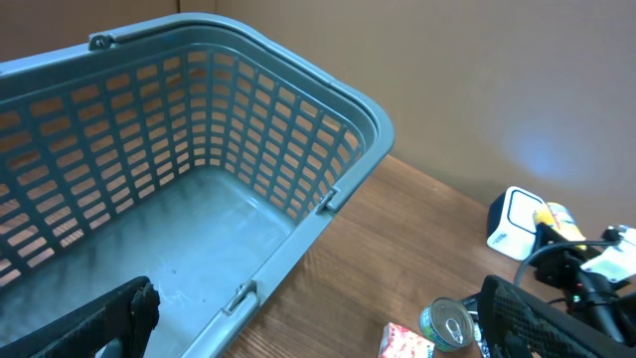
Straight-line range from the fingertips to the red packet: 421 mm.
